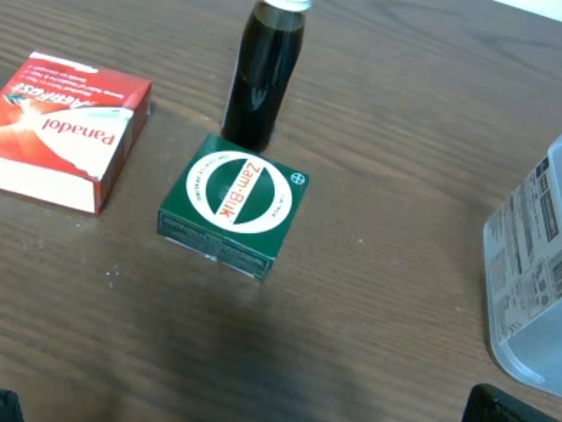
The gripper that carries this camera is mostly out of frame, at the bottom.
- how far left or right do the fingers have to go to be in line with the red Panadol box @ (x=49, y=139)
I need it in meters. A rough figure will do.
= 0.09 left
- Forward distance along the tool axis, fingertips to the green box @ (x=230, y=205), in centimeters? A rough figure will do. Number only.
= 15
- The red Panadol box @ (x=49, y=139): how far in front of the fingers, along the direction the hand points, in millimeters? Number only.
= 163
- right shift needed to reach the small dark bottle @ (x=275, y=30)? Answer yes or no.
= Yes.
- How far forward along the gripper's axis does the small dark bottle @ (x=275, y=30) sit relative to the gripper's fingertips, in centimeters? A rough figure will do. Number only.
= 19
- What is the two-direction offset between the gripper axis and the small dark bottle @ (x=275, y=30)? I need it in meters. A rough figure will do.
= 0.02 right, then 0.07 up
